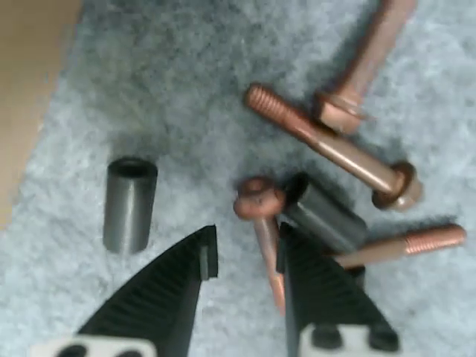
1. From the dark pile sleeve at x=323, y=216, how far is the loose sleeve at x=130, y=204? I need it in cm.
About 7 centimeters, straight-line.
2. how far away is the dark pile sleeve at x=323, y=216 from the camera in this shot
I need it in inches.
The dark pile sleeve at x=323, y=216 sits about 5 inches away.
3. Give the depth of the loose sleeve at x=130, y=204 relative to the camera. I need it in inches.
It's 5 inches away.
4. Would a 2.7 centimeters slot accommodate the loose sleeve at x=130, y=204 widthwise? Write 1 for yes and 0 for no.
1
